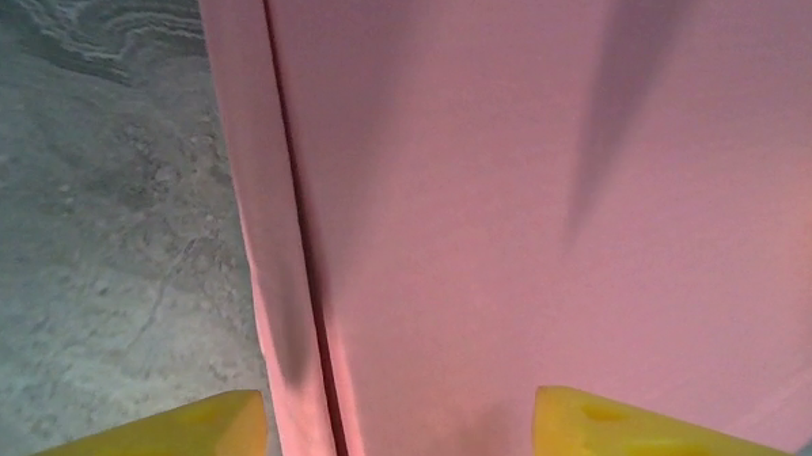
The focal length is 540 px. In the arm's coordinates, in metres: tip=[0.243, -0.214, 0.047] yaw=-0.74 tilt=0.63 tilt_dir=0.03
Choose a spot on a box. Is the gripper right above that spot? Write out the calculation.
Box: at (519, 163)
Spot straight below the gripper: (344, 377)
Gap right in the image ≈ 0.045 m
Gap up in the image ≈ 0.048 m
Image right, in the arm's axes = (cos(yaw), sin(yaw)) = (cos(-0.74), sin(-0.74)) = (0.738, -0.674)
Image up, in the arm's axes = (-sin(yaw), cos(yaw)) = (0.674, 0.738)
Move = gap right × image right + gap up × image up = 0.045 × (0.738, -0.674) + 0.048 × (0.674, 0.738) = (0.066, 0.005) m
Goal = tip + move = (0.243, -0.214) + (0.066, 0.005) = (0.309, -0.209) m
Distance to move = √(0.066² + 0.005²) = 0.066 m
Lined up (within 0.02 m)? 0.066 ≥ 0.02, so no
